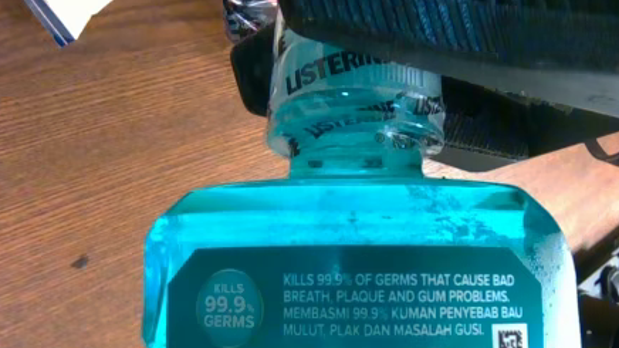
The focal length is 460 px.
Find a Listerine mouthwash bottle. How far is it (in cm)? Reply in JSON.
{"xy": [361, 330], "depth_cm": 6.7}
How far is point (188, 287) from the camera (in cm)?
7.0
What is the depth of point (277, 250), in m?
0.069
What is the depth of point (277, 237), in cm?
6.9
